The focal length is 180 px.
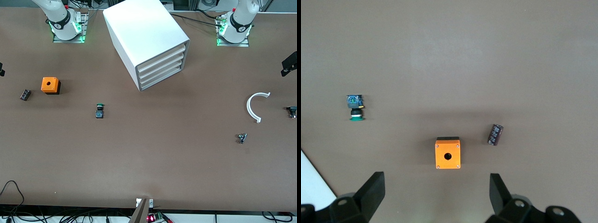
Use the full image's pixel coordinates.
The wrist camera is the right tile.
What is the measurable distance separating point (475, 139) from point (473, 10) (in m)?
0.379

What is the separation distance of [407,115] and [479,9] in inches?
14.69

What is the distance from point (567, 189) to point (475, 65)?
0.517 m

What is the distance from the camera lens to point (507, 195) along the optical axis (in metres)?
0.113

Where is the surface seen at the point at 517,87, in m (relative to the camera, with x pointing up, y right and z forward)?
(0.074, 0.203, 0.541)

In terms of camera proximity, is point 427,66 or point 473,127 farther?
point 473,127

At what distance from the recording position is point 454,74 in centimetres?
53.6

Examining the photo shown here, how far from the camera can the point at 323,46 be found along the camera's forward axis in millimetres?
524

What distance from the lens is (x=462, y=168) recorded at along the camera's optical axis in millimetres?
594

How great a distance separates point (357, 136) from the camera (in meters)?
0.577

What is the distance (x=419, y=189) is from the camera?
61.1cm

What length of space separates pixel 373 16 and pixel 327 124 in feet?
1.193

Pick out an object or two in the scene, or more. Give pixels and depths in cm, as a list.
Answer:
- orange box [448, 153]: 53.0 cm

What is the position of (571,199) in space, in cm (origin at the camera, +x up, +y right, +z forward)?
(-30.2, 41.7, 61.2)

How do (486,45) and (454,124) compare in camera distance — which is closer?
(486,45)

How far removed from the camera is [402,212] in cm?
62.9

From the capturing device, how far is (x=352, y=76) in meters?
0.540
